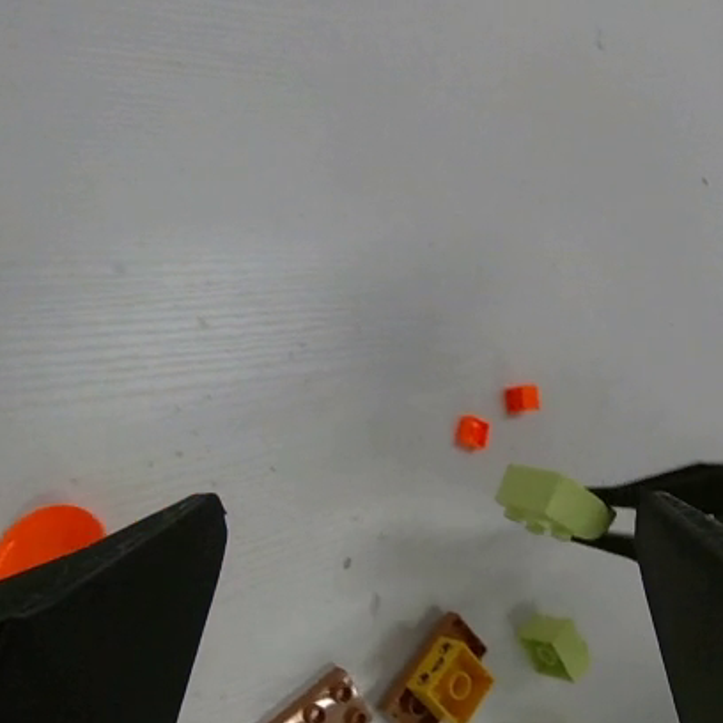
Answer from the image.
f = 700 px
Is the glossy pale green lego at column 543, row 500 to be moved right or left in the image to line up with the gripper, which stays still? Left
Quick check: is the small red-orange square at column 472, row 435 to the left of the end effector? Answer yes or no. No
Moving the yellow brick at column 452, row 683 toward the glossy pale green lego at column 543, row 500: up or down, as seen in the picture? Up
Going from the yellow brick at column 452, row 683 to the small red-orange square at column 472, row 435, what are the camera-frame left/right, up/down and forward/back distances? Right 1.1 cm, up 12.7 cm, forward 4.3 cm
